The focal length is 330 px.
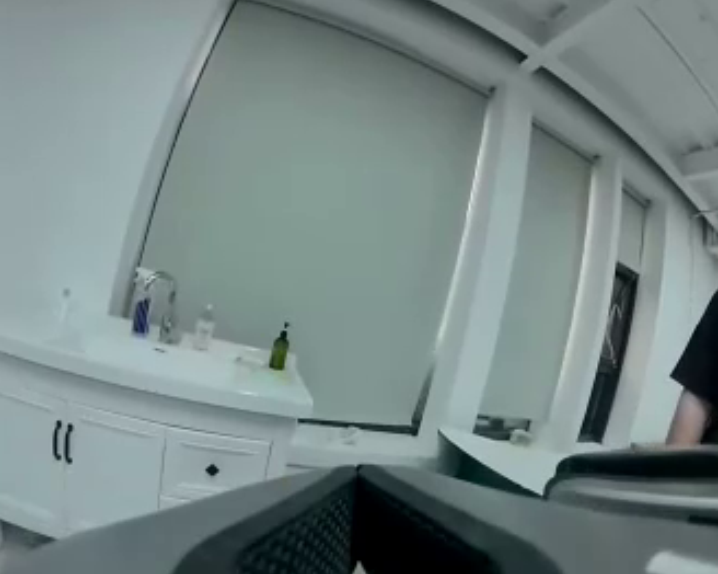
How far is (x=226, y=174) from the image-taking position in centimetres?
142.6

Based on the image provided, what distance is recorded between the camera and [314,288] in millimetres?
1555

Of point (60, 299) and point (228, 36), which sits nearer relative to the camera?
point (60, 299)

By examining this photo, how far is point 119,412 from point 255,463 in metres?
0.394

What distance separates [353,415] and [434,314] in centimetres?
69.4

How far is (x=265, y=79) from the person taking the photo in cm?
148.1

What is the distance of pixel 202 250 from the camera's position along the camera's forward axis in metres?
1.393

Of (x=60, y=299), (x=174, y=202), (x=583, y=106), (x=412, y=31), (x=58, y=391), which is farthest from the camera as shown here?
(x=583, y=106)

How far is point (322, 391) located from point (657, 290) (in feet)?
9.414

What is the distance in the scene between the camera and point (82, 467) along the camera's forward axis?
67.9cm

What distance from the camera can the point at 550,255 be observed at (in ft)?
6.618

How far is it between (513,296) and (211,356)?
1.686 meters

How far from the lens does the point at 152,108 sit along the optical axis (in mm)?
1172

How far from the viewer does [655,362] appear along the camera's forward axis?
219.3 cm

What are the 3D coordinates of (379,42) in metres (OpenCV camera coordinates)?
(0.115, -1.387, 1.657)

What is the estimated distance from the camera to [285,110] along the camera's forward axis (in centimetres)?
151.1

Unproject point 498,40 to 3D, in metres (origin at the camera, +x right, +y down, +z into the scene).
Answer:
(0.855, -1.549, 1.730)

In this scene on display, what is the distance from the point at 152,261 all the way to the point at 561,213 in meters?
2.448

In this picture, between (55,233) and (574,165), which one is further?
(574,165)

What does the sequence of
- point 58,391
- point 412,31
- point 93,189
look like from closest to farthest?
point 58,391
point 93,189
point 412,31

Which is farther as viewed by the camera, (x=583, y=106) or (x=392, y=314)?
(x=583, y=106)

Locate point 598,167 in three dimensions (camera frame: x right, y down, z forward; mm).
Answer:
(1824, -941, 2152)

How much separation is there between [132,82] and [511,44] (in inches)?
82.74
